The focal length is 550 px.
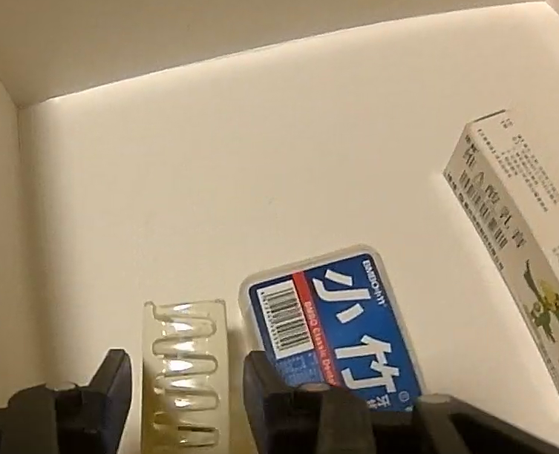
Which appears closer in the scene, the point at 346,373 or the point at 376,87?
the point at 346,373

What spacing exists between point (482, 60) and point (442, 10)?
4.0 cm

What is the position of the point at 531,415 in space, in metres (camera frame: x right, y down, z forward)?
(0.110, 0.078, 0.208)

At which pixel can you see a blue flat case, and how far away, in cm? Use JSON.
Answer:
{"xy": [330, 320], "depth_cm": 19.2}

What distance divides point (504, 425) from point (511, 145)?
0.161 metres

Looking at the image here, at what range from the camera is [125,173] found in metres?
0.255

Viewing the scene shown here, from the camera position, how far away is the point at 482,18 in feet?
1.004

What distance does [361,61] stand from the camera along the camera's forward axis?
28.7cm

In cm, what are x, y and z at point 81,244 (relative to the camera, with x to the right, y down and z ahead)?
(-8.9, 0.8, 23.9)

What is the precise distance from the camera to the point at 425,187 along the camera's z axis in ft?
0.836

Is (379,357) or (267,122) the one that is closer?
(379,357)

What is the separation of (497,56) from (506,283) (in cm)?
13.9

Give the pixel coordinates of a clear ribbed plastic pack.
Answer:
(185, 374)

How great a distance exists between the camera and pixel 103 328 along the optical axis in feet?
0.728

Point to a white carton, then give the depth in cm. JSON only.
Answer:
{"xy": [546, 261], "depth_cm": 19.8}

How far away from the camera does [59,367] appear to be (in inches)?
8.38

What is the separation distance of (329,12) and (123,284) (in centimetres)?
17.6

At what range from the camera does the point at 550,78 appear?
289 millimetres

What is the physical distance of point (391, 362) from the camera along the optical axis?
0.186 meters

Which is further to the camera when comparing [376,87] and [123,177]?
[376,87]
